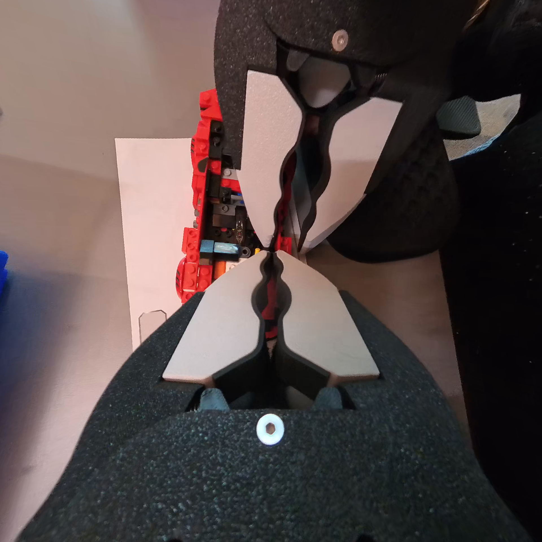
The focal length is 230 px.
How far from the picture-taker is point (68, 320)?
144 millimetres

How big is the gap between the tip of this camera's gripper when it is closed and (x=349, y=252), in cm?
7.0

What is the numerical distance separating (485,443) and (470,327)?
0.08 m

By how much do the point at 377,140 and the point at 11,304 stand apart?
0.745 ft

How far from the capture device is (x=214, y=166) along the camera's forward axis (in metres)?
0.15

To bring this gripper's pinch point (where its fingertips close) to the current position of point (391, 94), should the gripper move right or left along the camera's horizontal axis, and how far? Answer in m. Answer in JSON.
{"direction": "right", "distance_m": 0.051}

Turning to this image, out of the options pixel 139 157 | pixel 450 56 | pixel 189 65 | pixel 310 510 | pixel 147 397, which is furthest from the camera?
pixel 189 65

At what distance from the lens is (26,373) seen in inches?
5.32

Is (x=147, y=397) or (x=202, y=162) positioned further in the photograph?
(x=202, y=162)

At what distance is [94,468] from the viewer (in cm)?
4.8

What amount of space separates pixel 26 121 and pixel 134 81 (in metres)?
0.08

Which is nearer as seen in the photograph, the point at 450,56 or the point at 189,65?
the point at 450,56

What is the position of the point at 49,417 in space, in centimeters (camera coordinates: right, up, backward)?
(-13.0, -8.6, -13.3)

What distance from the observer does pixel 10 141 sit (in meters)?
0.15

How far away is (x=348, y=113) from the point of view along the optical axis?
0.10 m

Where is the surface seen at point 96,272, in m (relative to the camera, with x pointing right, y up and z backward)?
(-0.116, -0.001, -0.151)

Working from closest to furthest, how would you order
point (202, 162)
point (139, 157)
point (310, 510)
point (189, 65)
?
point (310, 510), point (202, 162), point (139, 157), point (189, 65)

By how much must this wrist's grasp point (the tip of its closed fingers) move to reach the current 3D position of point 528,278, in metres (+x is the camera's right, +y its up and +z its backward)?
(0.171, -0.014, -0.007)

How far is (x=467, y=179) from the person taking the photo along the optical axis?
201mm

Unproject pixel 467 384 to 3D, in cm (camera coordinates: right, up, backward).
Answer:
(15.5, -8.9, -17.9)

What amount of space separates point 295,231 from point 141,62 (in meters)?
0.18

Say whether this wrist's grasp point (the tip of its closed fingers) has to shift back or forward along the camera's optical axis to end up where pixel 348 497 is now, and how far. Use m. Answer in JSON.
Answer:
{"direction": "back", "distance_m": 0.104}

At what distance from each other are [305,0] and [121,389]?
136 mm

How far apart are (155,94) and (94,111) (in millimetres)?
47

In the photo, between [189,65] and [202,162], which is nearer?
[202,162]

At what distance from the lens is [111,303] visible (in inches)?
5.89

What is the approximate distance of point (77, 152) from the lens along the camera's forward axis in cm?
16.2
